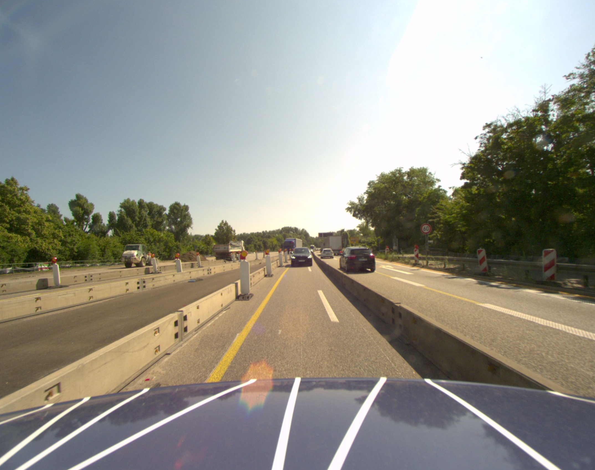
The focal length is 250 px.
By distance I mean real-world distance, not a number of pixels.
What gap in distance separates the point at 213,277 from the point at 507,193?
1906 cm

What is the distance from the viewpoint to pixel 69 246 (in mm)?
33969

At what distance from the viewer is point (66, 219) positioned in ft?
133

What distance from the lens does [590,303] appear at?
665 centimetres

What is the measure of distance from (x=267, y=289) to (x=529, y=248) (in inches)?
645

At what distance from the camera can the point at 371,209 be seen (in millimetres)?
56120

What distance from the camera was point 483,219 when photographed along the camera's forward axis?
1902 centimetres

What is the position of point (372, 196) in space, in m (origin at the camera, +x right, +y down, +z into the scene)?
(16.65, -8.26, 56.37)

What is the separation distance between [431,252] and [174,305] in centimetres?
3532

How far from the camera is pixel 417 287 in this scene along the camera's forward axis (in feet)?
33.3

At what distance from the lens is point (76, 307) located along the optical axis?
784cm

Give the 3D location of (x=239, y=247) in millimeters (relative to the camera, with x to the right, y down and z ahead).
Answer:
(-9538, 2196, 41746)

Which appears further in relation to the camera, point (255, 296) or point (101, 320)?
point (255, 296)

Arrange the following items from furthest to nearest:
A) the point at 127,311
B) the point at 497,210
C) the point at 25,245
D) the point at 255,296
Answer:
1. the point at 25,245
2. the point at 497,210
3. the point at 255,296
4. the point at 127,311

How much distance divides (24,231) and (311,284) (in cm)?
3374

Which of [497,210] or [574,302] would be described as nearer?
[574,302]

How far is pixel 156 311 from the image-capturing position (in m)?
7.26

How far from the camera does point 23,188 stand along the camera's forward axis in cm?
2895

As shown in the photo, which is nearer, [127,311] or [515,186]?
[127,311]

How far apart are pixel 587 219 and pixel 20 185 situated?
1905 inches

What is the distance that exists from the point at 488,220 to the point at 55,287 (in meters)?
25.9

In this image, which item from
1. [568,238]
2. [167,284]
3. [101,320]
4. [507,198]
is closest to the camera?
[101,320]

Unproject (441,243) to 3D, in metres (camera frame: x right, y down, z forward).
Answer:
(20.25, 1.30, 35.38)
